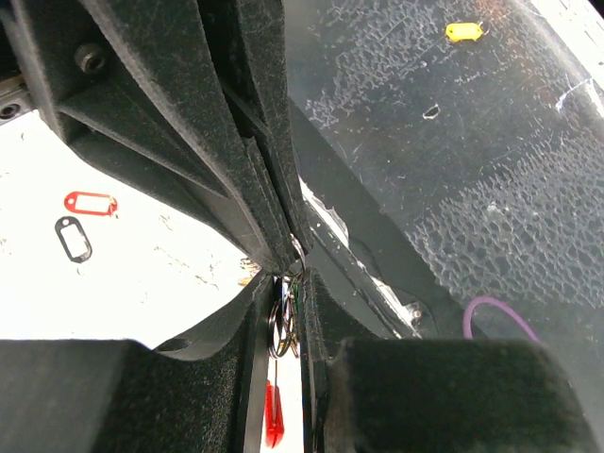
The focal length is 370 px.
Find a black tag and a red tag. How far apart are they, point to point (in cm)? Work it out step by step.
Black tag: pixel (73, 238), depth ~ 35.2 cm
Red tag: pixel (90, 203), depth ~ 36.1 cm
Offset in the image plane ~ 3.6 cm
Depth offset = 36.1 - 35.2 = 0.9 cm
Total distance = sqrt(offset in the image plane**2 + depth offset**2) = sqrt(3.6**2 + 0.9**2) = 3.7 cm
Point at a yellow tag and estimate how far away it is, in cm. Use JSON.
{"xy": [462, 31], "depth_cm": 48.0}
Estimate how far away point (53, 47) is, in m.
0.079
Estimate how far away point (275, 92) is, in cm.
9.3
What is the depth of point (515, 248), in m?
0.444
